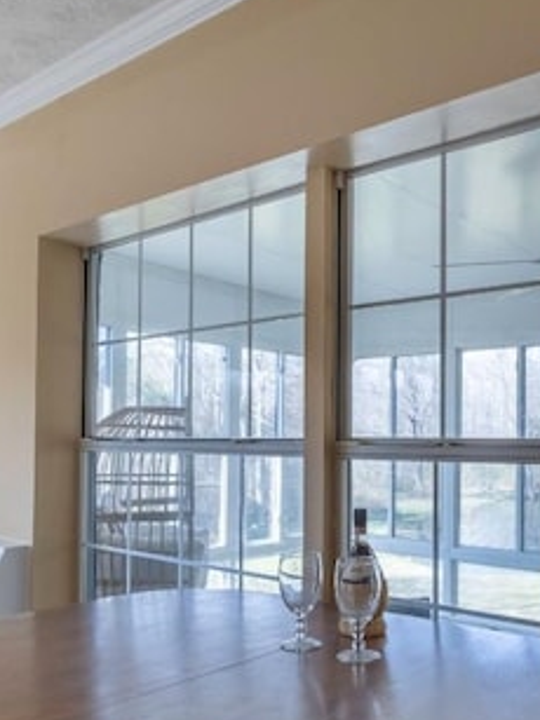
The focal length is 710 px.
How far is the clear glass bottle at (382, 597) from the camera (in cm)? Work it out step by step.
Endpoints: (362, 507), (348, 636)
Physical size ~ 26.9 cm
Apparent size = sqrt((362 - 348)**2 + (636 - 507)**2) = 130 px
Depth = focal length * physical size / apparent size = 710 * 26.9 / 130 = 146.9 cm
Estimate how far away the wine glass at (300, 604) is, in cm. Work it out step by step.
Endpoints: (300, 552), (300, 652)
Physical size ~ 19.7 cm
Apparent size = 652 - 552 = 100 px
Depth = focal length * physical size / apparent size = 710 * 19.7 / 100 = 139.9 cm
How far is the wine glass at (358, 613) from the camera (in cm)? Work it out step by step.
Endpoints: (358, 553), (358, 664)
Physical size ~ 21.2 cm
Apparent size = 664 - 553 = 111 px
Depth = focal length * physical size / apparent size = 710 * 21.2 / 111 = 135.6 cm
